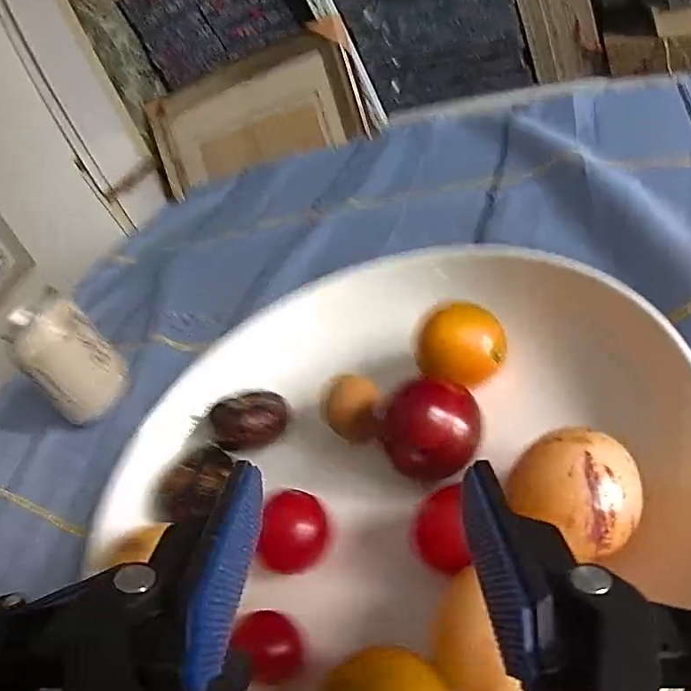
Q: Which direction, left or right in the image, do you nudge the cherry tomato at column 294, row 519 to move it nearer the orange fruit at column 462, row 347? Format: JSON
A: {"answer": "right"}
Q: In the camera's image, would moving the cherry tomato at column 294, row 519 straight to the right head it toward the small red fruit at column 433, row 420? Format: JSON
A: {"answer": "yes"}
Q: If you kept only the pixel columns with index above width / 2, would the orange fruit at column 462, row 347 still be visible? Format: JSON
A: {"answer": "yes"}
